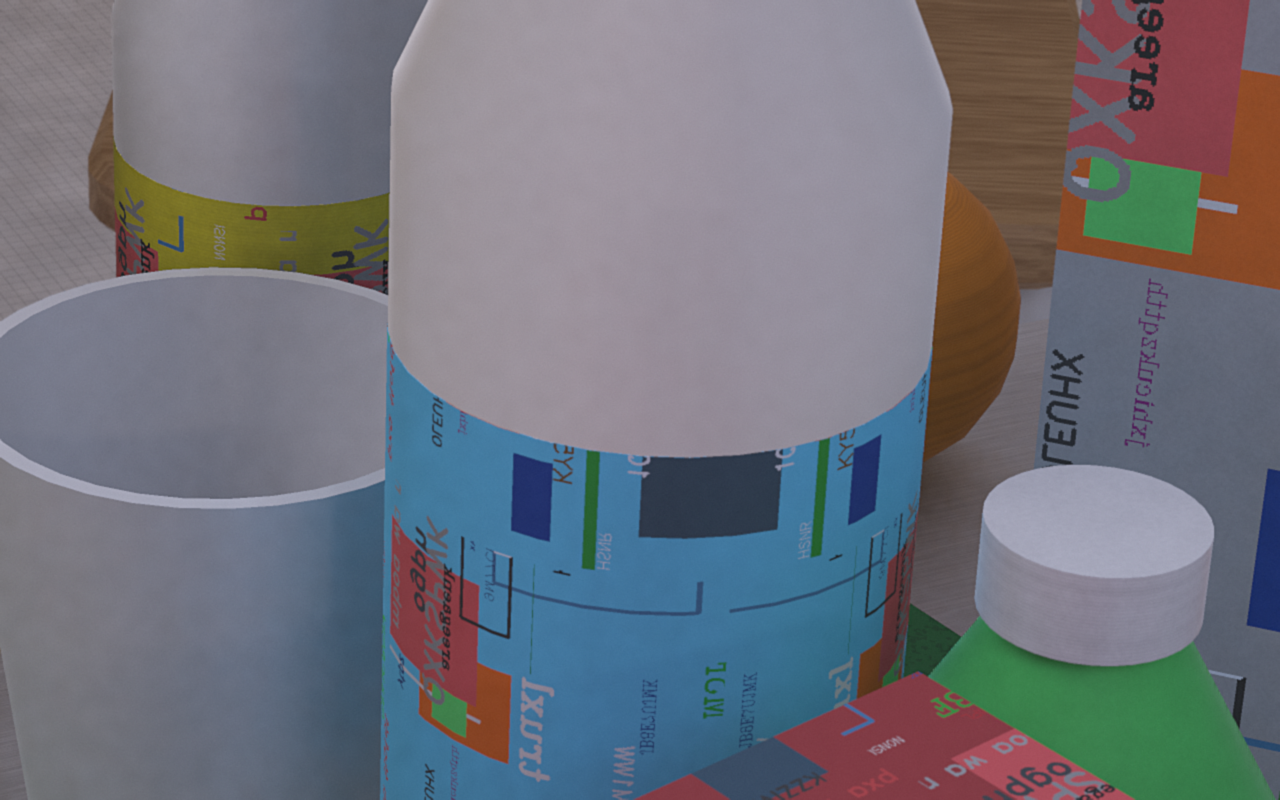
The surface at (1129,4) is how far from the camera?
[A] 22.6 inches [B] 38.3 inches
[A]
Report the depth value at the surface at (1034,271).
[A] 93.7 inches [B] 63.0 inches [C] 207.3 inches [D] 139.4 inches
[B]
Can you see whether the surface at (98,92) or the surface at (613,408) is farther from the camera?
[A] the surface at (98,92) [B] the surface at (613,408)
[A]
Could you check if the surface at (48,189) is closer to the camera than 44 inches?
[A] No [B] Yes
[A]
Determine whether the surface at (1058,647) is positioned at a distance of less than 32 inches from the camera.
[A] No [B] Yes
[B]
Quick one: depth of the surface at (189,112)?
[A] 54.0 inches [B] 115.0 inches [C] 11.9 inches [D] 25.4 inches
[D]
